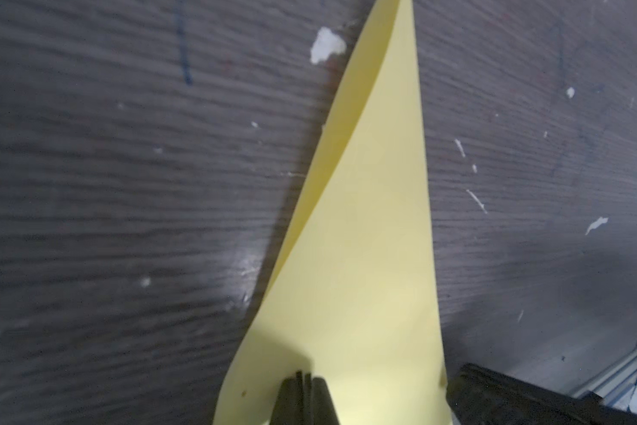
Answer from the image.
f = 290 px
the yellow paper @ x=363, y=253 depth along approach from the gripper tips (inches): 0.5
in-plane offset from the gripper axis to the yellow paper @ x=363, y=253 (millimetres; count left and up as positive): [-21, 45]
